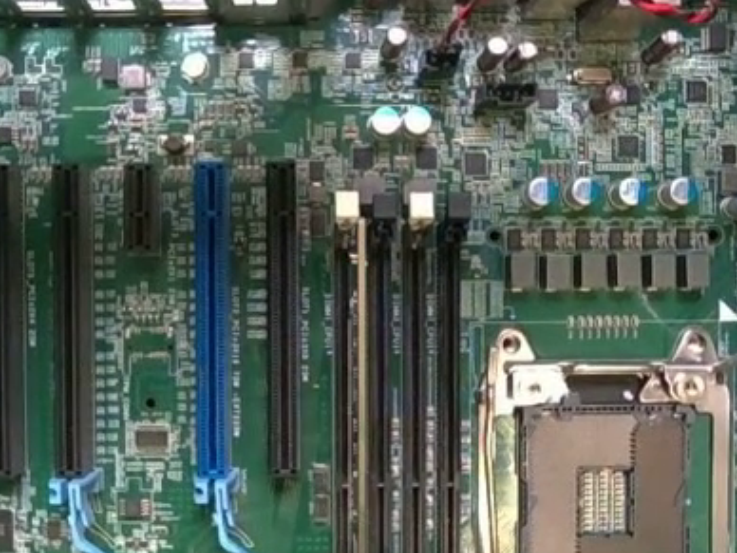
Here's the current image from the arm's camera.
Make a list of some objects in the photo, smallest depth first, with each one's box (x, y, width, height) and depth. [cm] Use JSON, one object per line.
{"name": "cylindrical capacitor", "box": [477, 36, 34, 38], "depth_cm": 21.2}
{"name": "cylindrical capacitor", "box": [640, 29, 44, 38], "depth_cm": 21.3}
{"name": "cylindrical capacitor", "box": [589, 84, 38, 32], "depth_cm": 21.4}
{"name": "cylindrical capacitor", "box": [380, 25, 30, 38], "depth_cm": 21.4}
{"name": "black PCIe slot", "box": [51, 165, 44, 312], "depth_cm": 21.7}
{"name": "black RAM slot", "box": [266, 160, 34, 321], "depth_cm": 21.7}
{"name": "cylindrical capacitor", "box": [562, 177, 34, 34], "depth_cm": 21.7}
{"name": "cylindrical capacitor", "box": [608, 177, 36, 34], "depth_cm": 21.8}
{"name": "cylindrical capacitor", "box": [657, 177, 40, 34], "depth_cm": 21.8}

